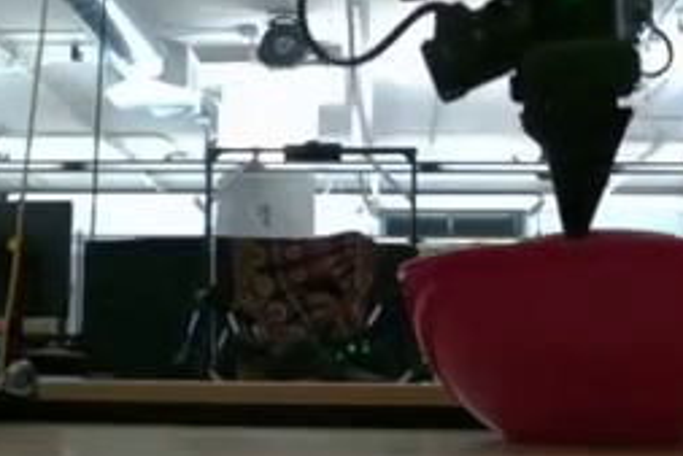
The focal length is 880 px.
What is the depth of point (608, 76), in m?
0.410
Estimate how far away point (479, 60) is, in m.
0.487
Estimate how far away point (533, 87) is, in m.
0.416
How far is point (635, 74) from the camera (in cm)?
40.8
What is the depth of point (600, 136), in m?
0.467
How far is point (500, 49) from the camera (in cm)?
48.3
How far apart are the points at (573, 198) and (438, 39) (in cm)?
11.3
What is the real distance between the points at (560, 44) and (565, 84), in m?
0.019
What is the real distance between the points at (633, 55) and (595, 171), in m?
0.081
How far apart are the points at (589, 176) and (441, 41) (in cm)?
10.8
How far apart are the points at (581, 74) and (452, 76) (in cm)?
9.6
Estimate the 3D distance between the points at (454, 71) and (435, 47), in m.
0.023
